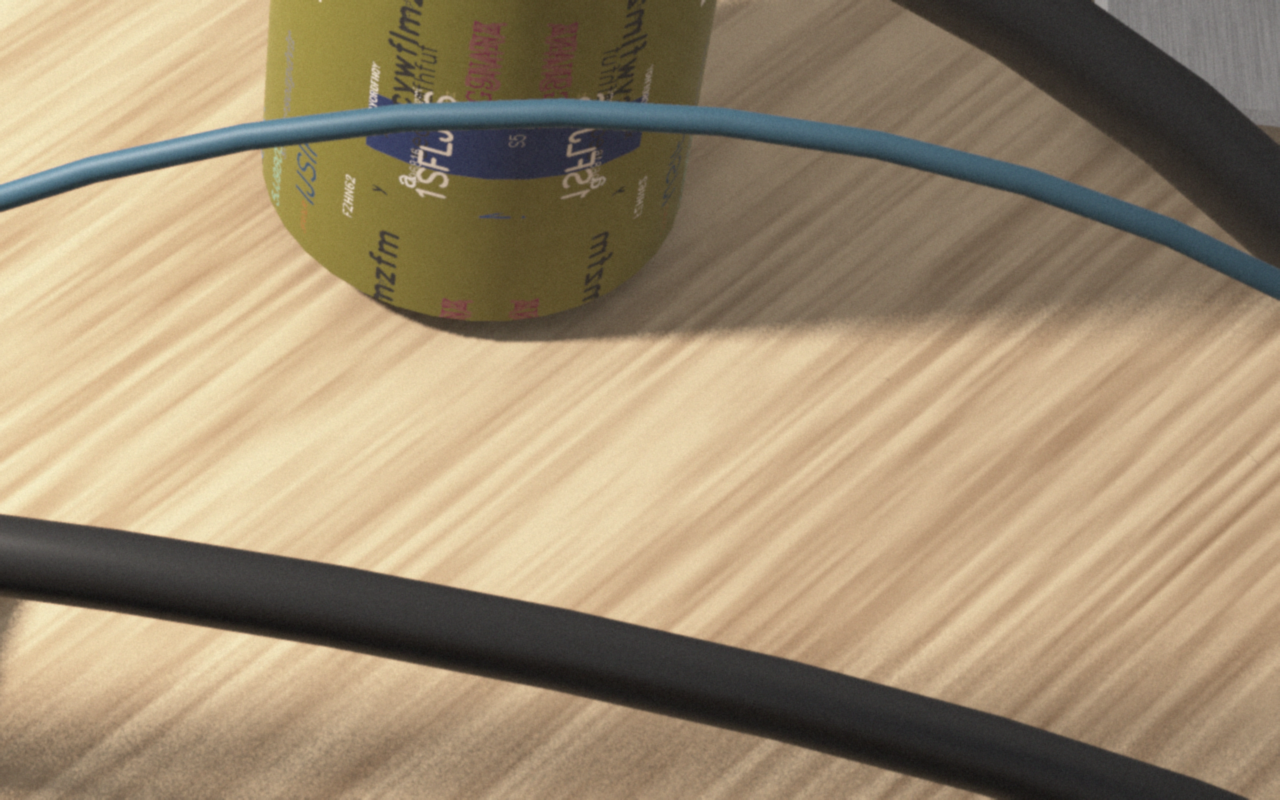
The spot at pixel <1168, 457> has a depth from the camera of 69cm.
From the viewpoint of this photo, the spot at pixel <1227, 217> is 53cm away.
Of the two, the spot at pixel <1104, 59> and the spot at pixel <460, 267>, the one nearest the camera is the spot at pixel <1104, 59>.
Along the camera's viewing axis, the spot at pixel <769, 658> is 42cm out.
Looking through the camera, the spot at pixel <1157, 179> is about 73cm away.
Measured from the camera, the spot at pixel <854, 686> is 42cm away.
A straight line from the spot at pixel <460, 267> to the spot at pixel <1168, 457> would be 13cm long.
